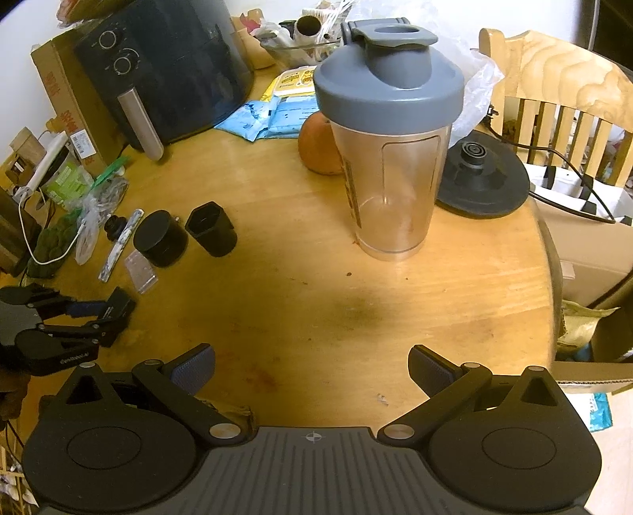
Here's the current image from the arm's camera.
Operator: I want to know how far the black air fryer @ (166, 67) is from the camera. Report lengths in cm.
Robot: 33.0 centimetres.
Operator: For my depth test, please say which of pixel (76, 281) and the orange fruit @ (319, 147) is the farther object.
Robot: Pixel (76, 281).
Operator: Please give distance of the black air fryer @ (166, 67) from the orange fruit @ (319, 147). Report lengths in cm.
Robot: 29.3 centimetres.
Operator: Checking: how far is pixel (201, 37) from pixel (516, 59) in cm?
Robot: 47.2 centimetres.
